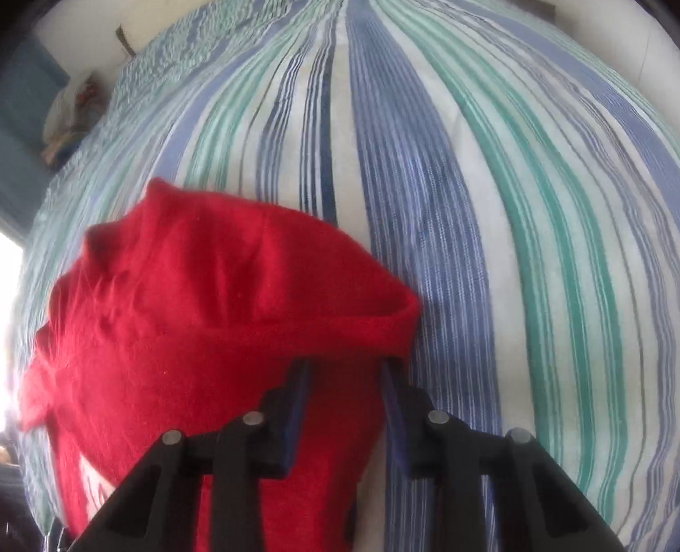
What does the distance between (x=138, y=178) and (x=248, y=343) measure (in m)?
0.265

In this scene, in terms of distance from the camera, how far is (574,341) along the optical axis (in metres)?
0.081

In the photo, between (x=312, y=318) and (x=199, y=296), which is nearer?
(x=312, y=318)

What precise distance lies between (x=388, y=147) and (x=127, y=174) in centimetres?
32.2

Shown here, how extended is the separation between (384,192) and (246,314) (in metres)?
0.086

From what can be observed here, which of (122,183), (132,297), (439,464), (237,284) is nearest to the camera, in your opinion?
(439,464)

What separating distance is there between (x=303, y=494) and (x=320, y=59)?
0.334 m

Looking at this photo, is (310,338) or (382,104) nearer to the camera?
(310,338)

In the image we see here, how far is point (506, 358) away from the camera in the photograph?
90 mm

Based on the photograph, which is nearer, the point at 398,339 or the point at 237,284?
the point at 398,339

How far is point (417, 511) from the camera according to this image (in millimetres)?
77

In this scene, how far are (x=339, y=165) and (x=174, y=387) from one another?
0.143 metres

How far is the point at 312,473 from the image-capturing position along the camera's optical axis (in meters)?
0.085

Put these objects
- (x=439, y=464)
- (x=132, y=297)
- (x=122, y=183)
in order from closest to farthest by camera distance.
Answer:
(x=439, y=464), (x=132, y=297), (x=122, y=183)

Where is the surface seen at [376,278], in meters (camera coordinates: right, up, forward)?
(0.015, -0.001, 0.112)

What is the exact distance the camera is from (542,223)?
0.331 ft

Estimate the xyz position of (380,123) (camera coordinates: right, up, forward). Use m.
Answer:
(0.024, 0.093, 0.148)

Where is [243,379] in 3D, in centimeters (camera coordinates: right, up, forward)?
(-4.1, -4.3, 10.5)

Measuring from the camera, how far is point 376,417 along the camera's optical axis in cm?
9.5

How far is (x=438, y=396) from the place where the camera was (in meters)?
0.094

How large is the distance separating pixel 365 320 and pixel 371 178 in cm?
7.3

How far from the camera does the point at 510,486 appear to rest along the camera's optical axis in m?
0.046

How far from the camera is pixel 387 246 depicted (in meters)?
0.119
